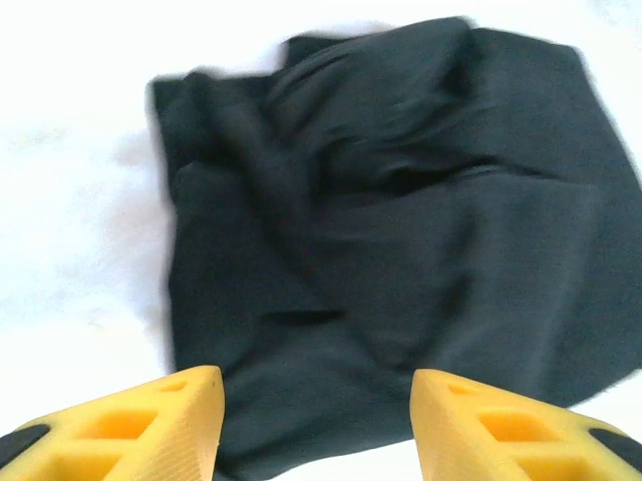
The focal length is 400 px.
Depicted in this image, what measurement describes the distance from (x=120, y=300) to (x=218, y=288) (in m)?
0.048

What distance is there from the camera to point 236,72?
0.715 ft

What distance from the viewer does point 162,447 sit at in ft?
0.197

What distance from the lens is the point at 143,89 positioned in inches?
7.93

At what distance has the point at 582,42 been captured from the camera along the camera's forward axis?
30.9 centimetres

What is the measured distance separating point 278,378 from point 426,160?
0.115m

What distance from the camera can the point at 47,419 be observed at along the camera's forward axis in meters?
0.066

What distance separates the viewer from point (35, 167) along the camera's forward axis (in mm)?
179

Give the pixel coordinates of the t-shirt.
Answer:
(400, 242)

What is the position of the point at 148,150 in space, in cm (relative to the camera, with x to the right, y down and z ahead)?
(-8.2, -4.6, 19.6)

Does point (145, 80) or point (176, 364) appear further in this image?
point (145, 80)

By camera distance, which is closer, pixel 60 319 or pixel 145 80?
pixel 60 319

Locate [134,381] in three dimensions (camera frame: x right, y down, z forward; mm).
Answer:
(-79, 61, 173)

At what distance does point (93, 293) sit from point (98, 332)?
18 millimetres

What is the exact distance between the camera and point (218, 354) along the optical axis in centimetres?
16.8

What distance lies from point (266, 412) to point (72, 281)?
103 mm

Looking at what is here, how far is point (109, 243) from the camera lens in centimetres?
18.2
